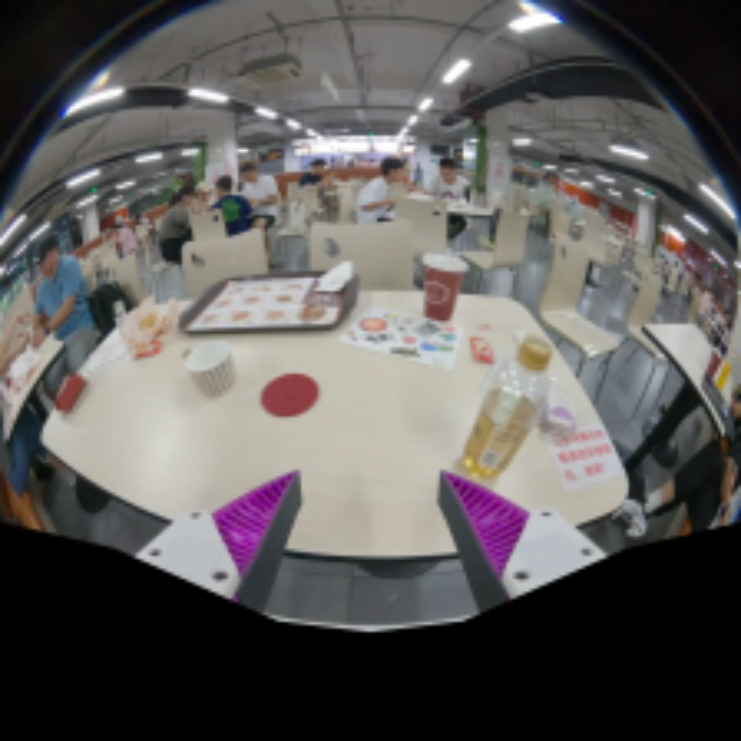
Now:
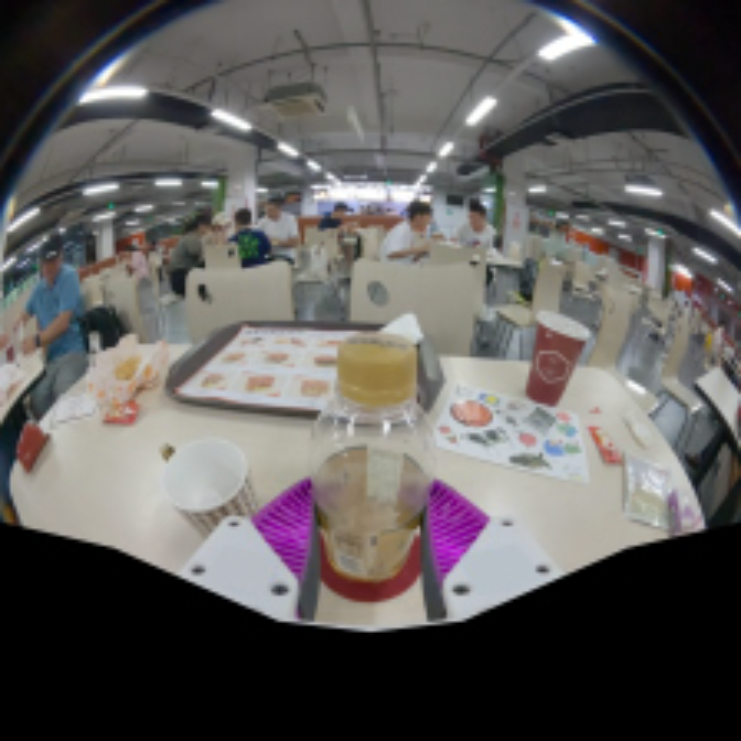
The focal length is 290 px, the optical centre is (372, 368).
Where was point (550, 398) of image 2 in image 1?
[438, 315]
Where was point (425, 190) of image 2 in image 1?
[408, 140]
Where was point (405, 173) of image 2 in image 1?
[388, 125]
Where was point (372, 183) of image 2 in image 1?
[354, 136]
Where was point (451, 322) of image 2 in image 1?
[392, 266]
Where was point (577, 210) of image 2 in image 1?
[565, 163]
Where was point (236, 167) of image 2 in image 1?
[216, 133]
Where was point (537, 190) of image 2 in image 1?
[522, 142]
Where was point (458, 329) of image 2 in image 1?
[398, 271]
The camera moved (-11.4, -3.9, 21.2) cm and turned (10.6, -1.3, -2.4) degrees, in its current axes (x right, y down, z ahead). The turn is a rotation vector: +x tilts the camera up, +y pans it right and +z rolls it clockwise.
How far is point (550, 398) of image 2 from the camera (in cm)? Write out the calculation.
Same point in image 1: (438, 315)
Lens distortion: too large to triangulate
Depth by eye: about 37.0 cm
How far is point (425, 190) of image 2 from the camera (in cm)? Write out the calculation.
Same point in image 1: (408, 140)
Lens distortion: too large to triangulate
Depth by eye: about 671.5 cm
